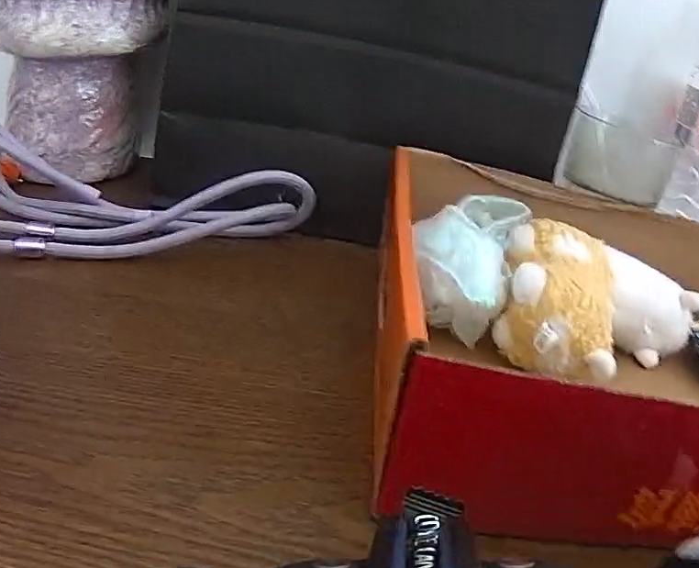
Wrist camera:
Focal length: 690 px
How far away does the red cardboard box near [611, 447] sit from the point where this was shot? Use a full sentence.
The camera depth at the red cardboard box near [611, 447] is 20.1 centimeters.

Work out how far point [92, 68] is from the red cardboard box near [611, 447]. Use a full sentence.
Point [92, 68] and the red cardboard box near [611, 447] sit about 38.9 centimeters from each other.

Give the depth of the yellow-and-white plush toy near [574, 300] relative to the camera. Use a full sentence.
From the lens, the yellow-and-white plush toy near [574, 300] is about 30.1 centimeters away.

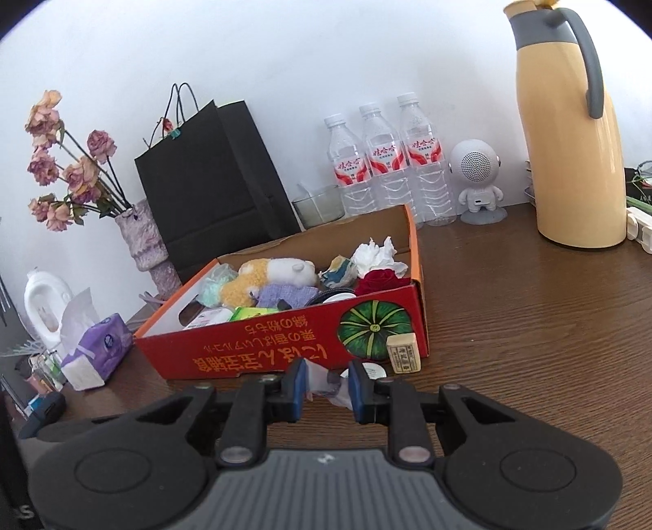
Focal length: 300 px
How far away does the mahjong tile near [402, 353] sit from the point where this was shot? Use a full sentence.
The camera depth at the mahjong tile near [402, 353] is 21.9 centimeters.

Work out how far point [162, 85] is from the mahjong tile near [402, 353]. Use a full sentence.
Point [162, 85] and the mahjong tile near [402, 353] sit about 71.1 centimeters from each other.

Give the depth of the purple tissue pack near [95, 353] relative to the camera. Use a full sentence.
From the lens, the purple tissue pack near [95, 353] is about 38.3 centimeters away.

